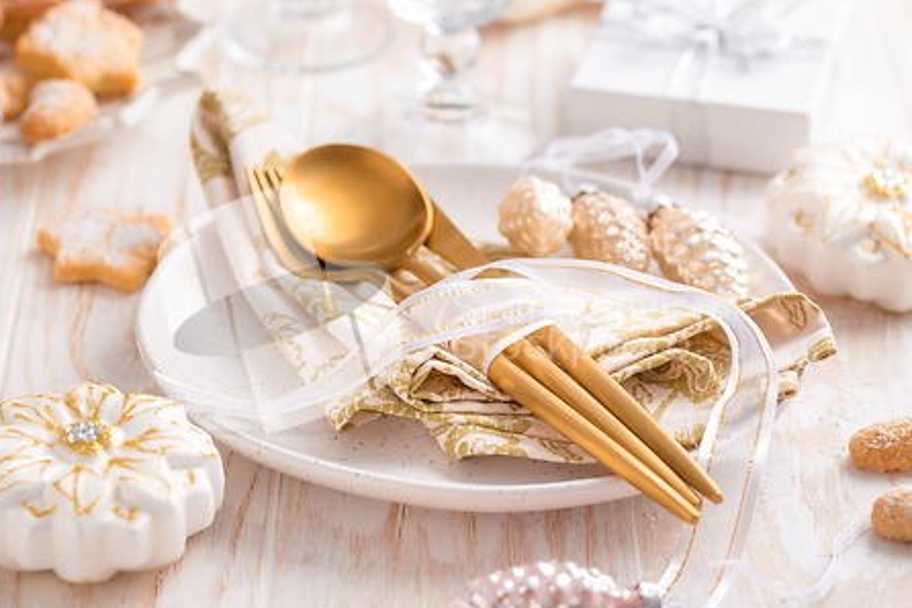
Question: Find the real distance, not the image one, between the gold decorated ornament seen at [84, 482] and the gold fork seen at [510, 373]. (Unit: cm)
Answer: 13.9 centimetres

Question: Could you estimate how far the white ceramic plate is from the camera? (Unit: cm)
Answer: 52.1 centimetres

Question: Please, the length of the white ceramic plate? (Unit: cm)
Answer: 20.9 centimetres

